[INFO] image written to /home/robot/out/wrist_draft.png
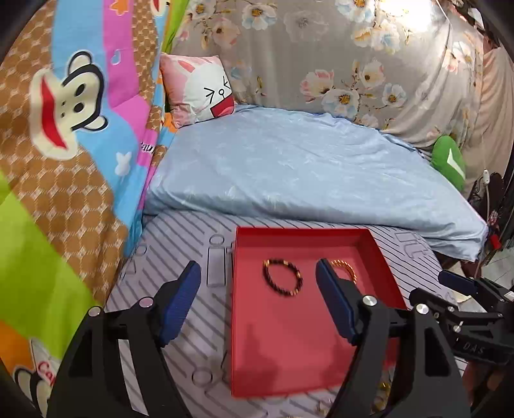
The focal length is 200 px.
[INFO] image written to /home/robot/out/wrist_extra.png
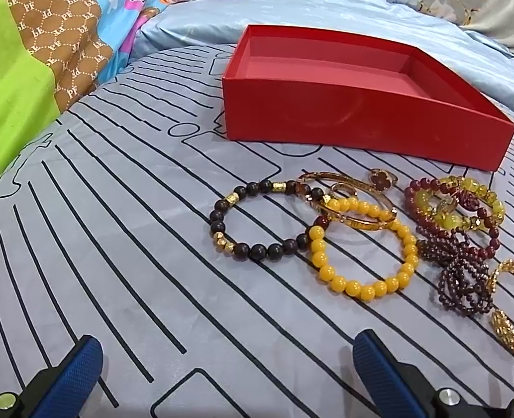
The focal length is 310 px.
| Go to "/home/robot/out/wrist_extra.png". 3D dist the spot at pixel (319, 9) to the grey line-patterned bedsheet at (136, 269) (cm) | 73.7 |
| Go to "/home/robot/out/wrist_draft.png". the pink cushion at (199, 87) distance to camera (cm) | 66.4 |
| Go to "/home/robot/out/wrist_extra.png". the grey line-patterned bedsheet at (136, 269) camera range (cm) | 14.3 |
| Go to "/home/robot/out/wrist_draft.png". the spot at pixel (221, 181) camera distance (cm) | 41.6 |
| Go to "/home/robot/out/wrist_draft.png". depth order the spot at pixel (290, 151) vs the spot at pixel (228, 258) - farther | spot at pixel (290, 151) |
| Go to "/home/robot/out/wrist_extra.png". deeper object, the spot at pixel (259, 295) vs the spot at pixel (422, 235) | spot at pixel (422, 235) |
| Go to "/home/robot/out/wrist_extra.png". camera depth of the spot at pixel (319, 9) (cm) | 62.0 |
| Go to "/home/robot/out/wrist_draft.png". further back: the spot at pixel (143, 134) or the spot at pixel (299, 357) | spot at pixel (143, 134) |
